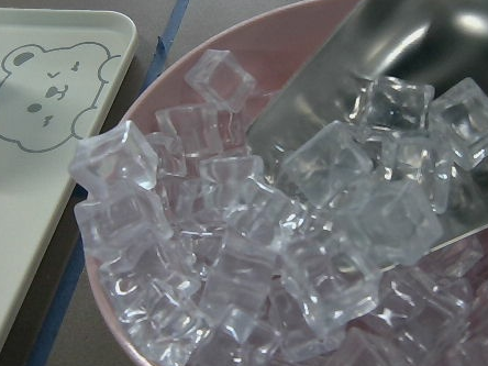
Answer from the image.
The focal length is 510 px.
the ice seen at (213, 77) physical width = 3 centimetres.
